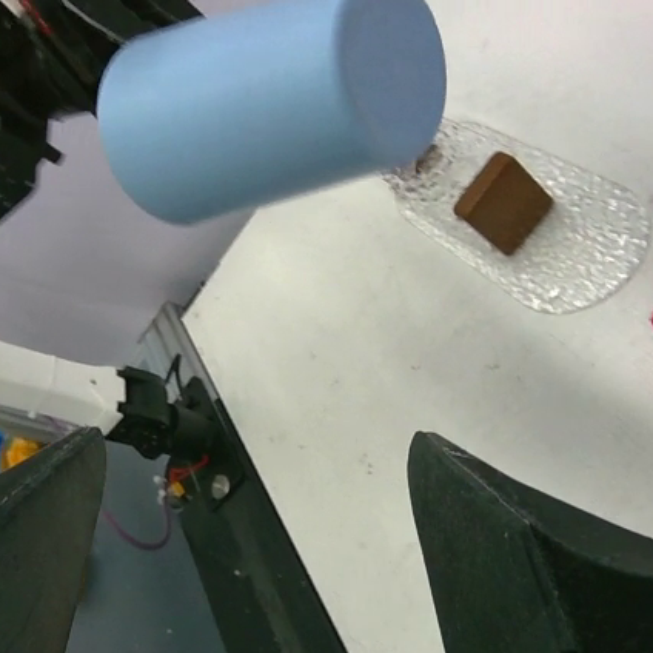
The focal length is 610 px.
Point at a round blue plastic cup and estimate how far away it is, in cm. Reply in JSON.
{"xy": [257, 107], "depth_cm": 20.4}
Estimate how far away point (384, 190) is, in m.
0.691
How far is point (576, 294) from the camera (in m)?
0.482
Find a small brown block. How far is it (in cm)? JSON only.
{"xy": [504, 204], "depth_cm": 49.8}
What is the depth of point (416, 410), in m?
0.564
